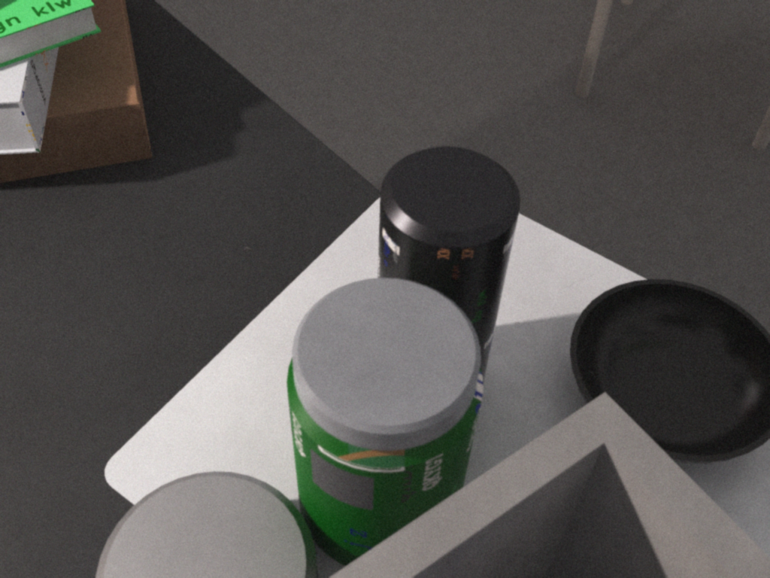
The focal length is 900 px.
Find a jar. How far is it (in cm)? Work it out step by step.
Location: (380, 409)
Edge pixels: (291, 429), (479, 409)
Size in pixels = √((479 − 291)² + (429 − 409)²) = 189 px
Physical size ≈ 6.7 cm
Distance from the camera = focal length × physical size / size in pixels = 900 × 6.7 / 189 = 31.9 cm
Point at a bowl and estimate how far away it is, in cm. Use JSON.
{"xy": [677, 366], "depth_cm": 44.6}
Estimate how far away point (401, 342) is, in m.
0.309
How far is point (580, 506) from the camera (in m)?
0.321
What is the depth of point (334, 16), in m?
2.090
